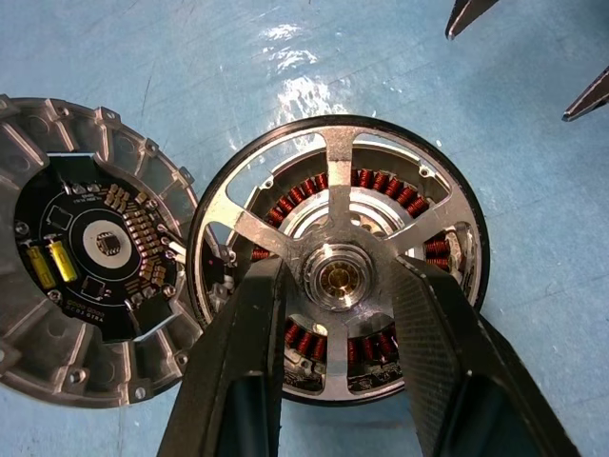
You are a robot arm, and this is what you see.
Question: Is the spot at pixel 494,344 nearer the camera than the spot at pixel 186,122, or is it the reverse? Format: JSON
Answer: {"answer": "spot at pixel 494,344"}

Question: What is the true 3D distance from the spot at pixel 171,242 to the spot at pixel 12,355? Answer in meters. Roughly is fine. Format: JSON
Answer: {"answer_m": 0.06}

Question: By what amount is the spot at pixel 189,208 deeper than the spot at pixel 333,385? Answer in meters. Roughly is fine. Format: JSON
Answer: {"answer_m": 0.02}

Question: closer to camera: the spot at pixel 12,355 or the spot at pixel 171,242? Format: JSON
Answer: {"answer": "spot at pixel 12,355"}

